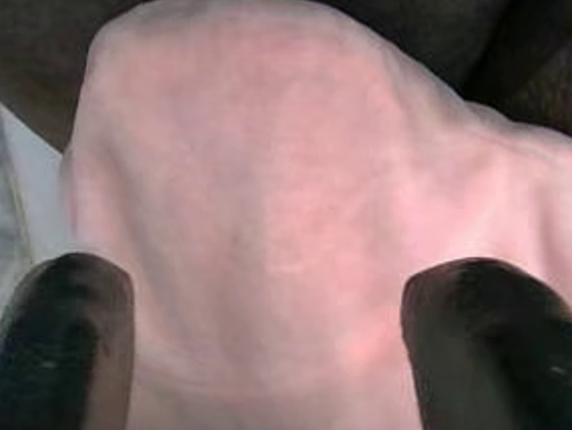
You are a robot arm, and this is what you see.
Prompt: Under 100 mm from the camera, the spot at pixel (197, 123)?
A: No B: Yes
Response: A

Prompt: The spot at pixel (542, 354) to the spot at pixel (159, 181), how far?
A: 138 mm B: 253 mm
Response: A

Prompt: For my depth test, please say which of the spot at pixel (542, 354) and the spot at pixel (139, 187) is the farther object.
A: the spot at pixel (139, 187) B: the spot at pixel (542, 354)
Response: A

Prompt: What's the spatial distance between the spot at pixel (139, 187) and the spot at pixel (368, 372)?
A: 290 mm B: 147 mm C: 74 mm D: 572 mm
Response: C

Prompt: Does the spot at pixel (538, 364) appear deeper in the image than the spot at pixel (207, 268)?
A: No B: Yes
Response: A

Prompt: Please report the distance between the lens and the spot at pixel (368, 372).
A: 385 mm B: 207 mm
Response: B

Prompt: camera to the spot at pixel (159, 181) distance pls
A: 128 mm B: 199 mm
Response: B

